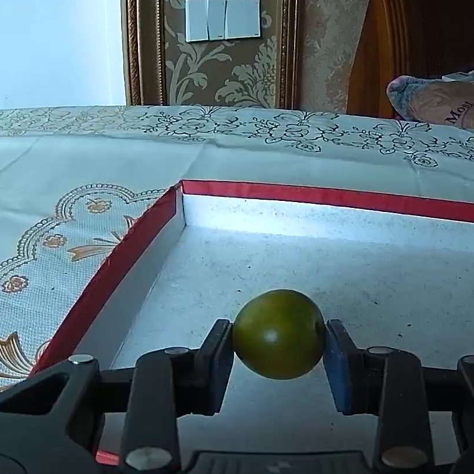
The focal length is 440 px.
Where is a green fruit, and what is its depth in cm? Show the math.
Location: (277, 333)
Endpoints: (278, 289), (278, 378)
Apparent span = 378 − 289 = 89 px
Real span ≈ 3.0 cm
Distance = focal length × real span ÷ apparent span = 440 × 3.0 ÷ 89 = 14.8 cm
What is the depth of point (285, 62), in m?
0.97
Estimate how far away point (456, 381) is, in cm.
9.1
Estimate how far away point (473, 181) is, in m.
0.39
